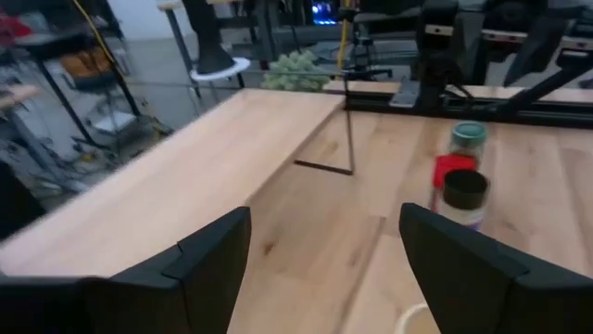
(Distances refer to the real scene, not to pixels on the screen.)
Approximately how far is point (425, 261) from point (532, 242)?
378 mm

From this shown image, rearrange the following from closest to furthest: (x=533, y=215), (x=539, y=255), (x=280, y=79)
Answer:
(x=539, y=255), (x=533, y=215), (x=280, y=79)

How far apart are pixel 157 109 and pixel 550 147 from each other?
332.4 centimetres

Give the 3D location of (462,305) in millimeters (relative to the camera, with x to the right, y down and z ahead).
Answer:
(39, 32, 71)

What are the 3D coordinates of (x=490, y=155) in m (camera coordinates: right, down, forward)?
(0.330, -0.025, 0.513)

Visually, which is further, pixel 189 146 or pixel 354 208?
pixel 354 208

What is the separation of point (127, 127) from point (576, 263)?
300.0cm

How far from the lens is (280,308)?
13.71 inches

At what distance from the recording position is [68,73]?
2.95 meters

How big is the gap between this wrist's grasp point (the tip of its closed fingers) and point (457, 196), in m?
0.24

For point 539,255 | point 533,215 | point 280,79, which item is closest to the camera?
point 539,255

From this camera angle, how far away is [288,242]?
16.79 inches

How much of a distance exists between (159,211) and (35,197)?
8.246 feet

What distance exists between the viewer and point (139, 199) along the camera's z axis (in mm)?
314

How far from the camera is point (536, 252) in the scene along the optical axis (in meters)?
0.35

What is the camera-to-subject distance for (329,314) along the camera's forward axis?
0.33 m

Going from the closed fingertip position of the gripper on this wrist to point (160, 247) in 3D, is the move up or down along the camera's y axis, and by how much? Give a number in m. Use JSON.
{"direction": "down", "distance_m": 0.046}

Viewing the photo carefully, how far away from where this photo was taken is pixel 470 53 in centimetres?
32.1

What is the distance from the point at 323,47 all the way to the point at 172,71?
2304 mm

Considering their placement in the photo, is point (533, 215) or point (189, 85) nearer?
point (533, 215)

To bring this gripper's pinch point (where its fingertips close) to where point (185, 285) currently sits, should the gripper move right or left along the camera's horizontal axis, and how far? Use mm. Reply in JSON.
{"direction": "left", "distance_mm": 34}

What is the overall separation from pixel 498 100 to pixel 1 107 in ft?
7.47

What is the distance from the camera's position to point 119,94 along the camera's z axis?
10.436 ft

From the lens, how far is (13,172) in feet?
6.04

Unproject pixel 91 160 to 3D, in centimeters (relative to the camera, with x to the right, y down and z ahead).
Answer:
(-178.2, -8.5, 254.8)

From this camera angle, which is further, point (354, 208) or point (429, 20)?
point (354, 208)

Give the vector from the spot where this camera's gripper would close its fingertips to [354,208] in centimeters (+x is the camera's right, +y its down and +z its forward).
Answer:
(7.5, 4.0, 35.2)
